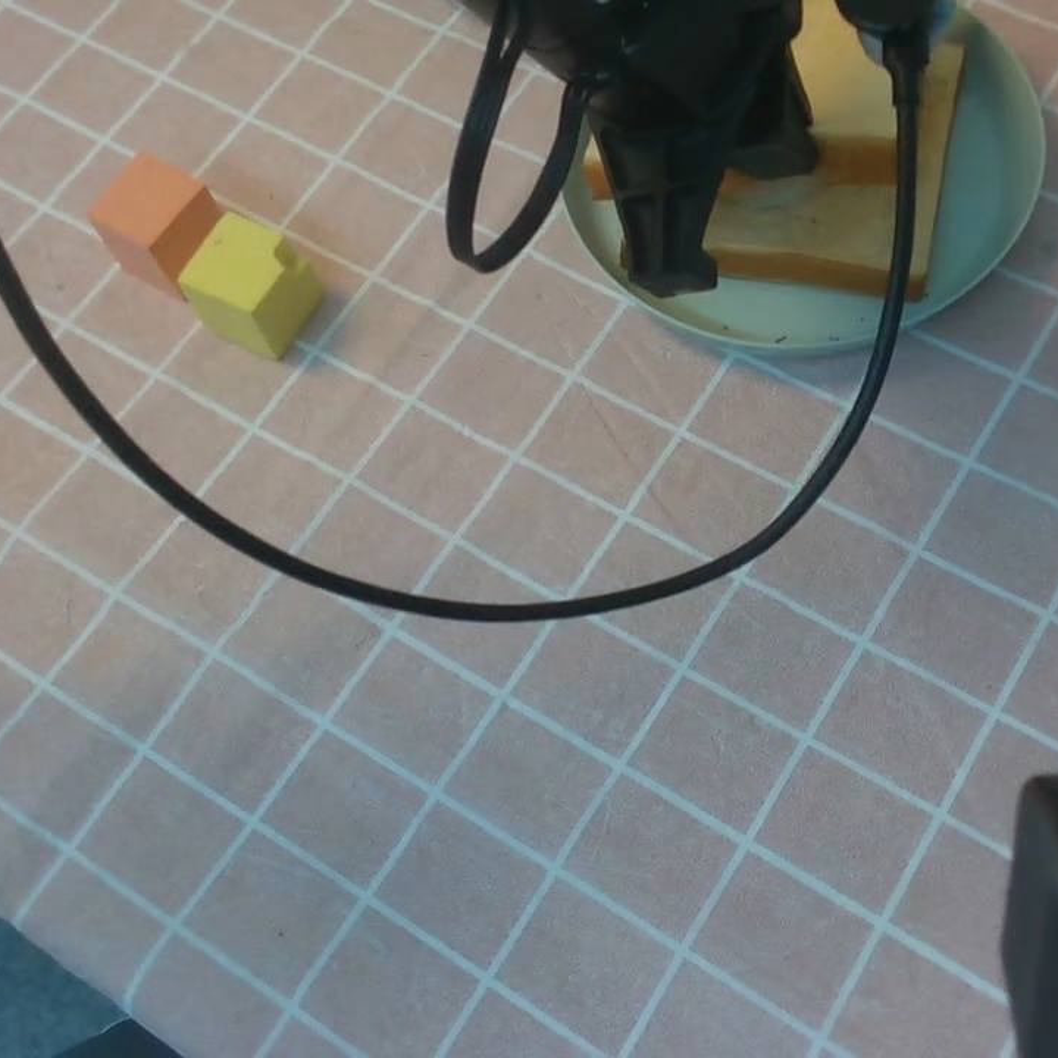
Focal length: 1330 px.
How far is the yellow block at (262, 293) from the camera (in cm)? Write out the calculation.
Real span ≈ 4.8 cm
Edges: (199, 250), (305, 322)
Span in pixels = √((305 − 199)² + (322 − 250)²) = 128 px
Distance = focal length × real span / span in pixels = 1330 × 4.8 / 128 = 49.9 cm
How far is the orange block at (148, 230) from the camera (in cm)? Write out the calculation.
Real span ≈ 4.8 cm
Edges: (127, 273), (179, 170)
Span in pixels = √((179 − 127)² + (273 − 170)²) = 115 px
Distance = focal length × real span / span in pixels = 1330 × 4.8 / 115 = 55.5 cm
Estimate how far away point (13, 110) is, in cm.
60.0
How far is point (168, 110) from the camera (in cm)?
59.0
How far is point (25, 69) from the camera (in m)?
0.610
